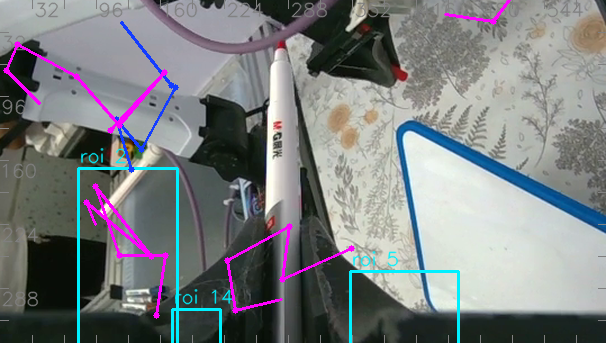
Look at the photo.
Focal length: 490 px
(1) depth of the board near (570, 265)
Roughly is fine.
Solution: Its depth is about 248 mm.
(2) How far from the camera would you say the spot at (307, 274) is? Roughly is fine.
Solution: Its depth is about 105 mm.
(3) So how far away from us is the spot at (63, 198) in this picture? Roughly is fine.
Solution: Around 2476 mm.
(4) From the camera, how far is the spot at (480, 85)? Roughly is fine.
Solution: Somewhere near 506 mm.
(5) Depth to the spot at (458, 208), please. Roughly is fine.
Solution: Depth: 311 mm.
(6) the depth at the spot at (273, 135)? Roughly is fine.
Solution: The depth is 154 mm.
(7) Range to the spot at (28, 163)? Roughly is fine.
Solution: The spot at (28, 163) sits about 2505 mm away.
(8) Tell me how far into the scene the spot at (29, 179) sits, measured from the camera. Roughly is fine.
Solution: It's roughly 2455 mm from the lens.
